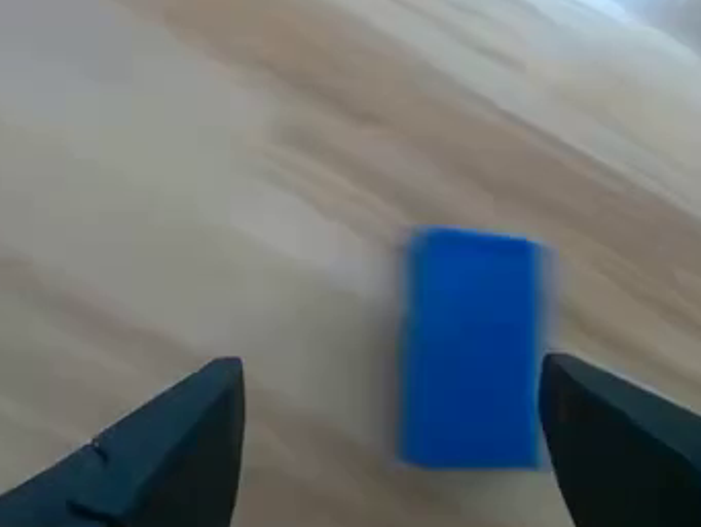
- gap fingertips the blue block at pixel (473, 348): 71 millimeters
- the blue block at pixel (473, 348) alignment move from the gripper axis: 24 millimeters right, then 27 millimeters down
